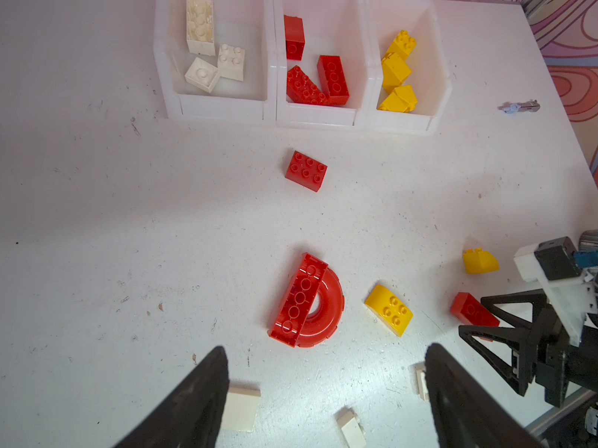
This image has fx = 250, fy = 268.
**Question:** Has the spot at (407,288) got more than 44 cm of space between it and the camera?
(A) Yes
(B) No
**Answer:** (B) No

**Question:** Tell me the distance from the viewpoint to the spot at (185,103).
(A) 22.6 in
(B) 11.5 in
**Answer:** (B) 11.5 in

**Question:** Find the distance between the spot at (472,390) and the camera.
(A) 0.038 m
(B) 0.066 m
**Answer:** (B) 0.066 m

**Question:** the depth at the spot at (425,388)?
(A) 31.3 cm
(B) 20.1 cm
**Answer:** (A) 31.3 cm

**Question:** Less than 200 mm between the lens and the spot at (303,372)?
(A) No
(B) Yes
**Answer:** (A) No

